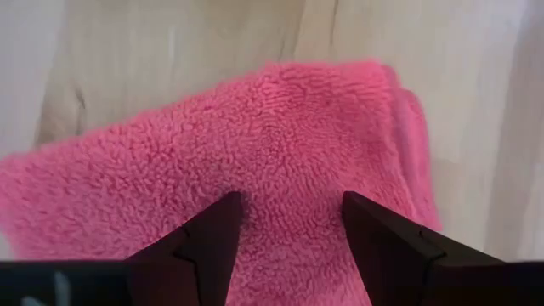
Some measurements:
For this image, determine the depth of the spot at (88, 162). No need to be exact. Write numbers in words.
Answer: Four inches
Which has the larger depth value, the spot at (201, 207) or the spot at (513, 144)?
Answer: The spot at (513, 144)
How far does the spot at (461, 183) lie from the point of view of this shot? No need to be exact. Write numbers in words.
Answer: Five inches
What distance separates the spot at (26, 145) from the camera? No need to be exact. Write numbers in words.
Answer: Four inches
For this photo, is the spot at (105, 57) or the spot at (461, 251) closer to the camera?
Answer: The spot at (461, 251)
